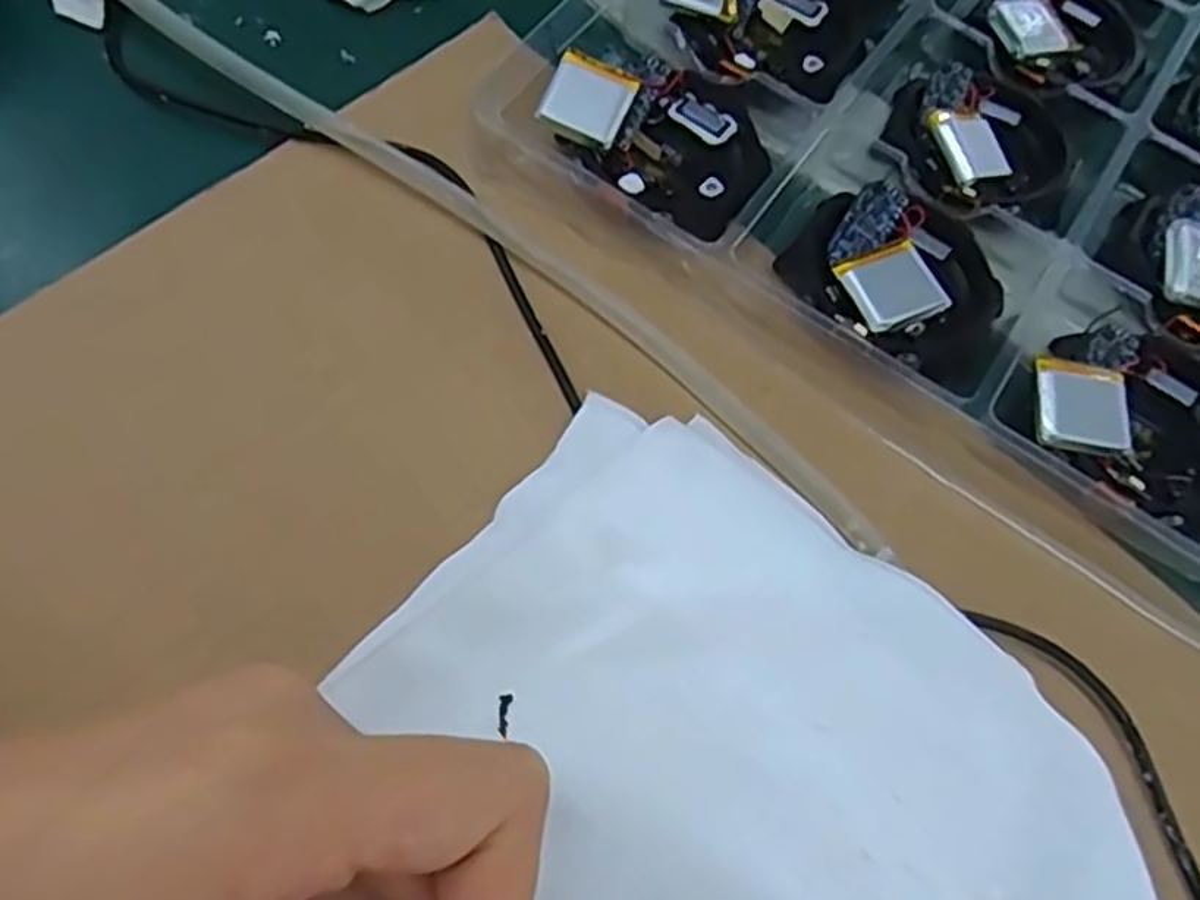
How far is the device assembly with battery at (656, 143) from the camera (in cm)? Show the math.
Opposite edges: (618, 66), (770, 167)
Physical span ≈ 4.9 cm
Span in pixels = sqrt((770 - 618)^2 + (167 - 66)^2) = 182 px
Focal length ≈ 900 px
Depth = focal length * physical span / span in pixels = 900 * 4.9 / 182 = 24.2 cm
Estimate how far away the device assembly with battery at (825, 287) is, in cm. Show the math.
Opposite edges: (808, 219), (990, 333)
Physical span ≈ 5.5 cm
Span in pixels = sqrt((990 - 808)^2 + (333 - 219)^2) = 215 px
Depth = focal length * physical span / span in pixels = 900 * 5.5 / 215 = 23.0 cm
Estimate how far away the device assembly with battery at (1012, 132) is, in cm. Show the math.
Opposite edges: (897, 89), (1049, 191)
Physical span ≈ 5.1 cm
Span in pixels = sqrt((1049 - 897)^2 + (191 - 89)^2) = 183 px
Depth = focal length * physical span / span in pixels = 900 * 5.1 / 183 = 25.1 cm
